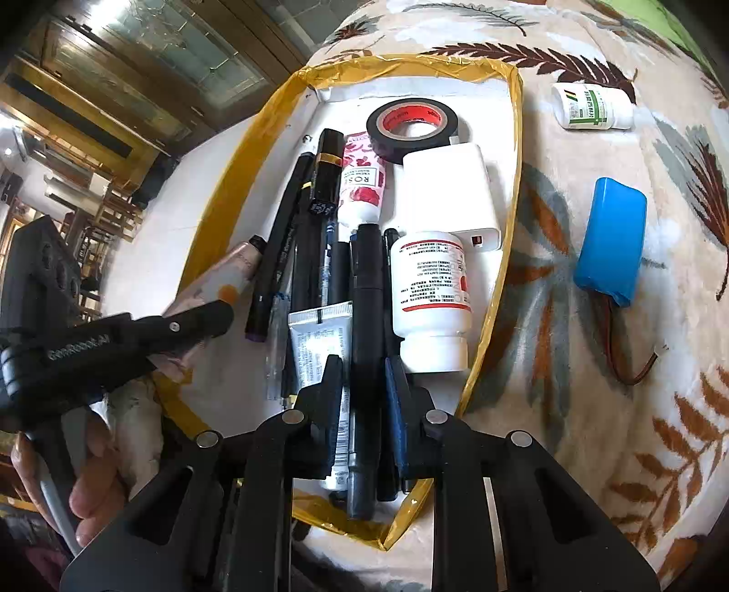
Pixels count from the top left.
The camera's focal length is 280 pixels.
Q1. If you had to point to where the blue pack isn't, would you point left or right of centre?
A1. left

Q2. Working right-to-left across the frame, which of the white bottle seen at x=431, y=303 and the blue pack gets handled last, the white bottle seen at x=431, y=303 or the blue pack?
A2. the white bottle

